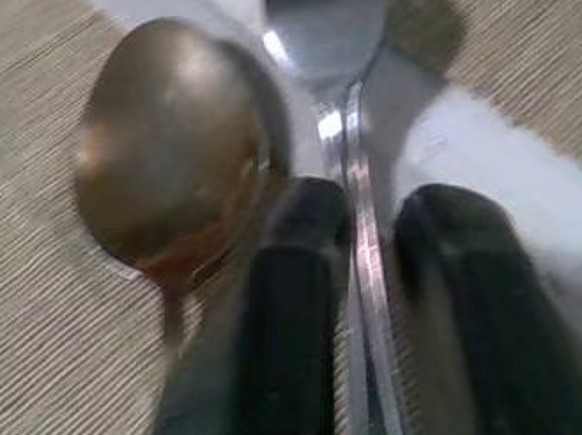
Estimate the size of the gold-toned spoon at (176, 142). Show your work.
True size ~ 5.3 cm
Edges: (111, 253), (230, 52)
Size in pixels = sqrt((230 - 111)**2 + (253 - 52)**2) = 234 px
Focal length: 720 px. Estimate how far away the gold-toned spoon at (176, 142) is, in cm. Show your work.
Distance from the camera = focal length * true size / size in pixels = 720 * 5.3 / 234 = 16.3 cm
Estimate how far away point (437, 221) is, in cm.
9.0
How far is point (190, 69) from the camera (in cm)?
16.5
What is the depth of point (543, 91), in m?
0.15
